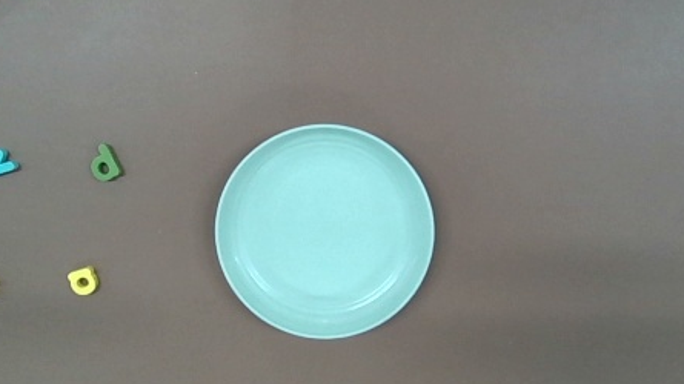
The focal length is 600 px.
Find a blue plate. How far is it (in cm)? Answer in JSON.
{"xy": [325, 231], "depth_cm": 55.9}
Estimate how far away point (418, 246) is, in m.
0.545
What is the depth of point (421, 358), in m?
0.579
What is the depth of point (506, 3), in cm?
52.7
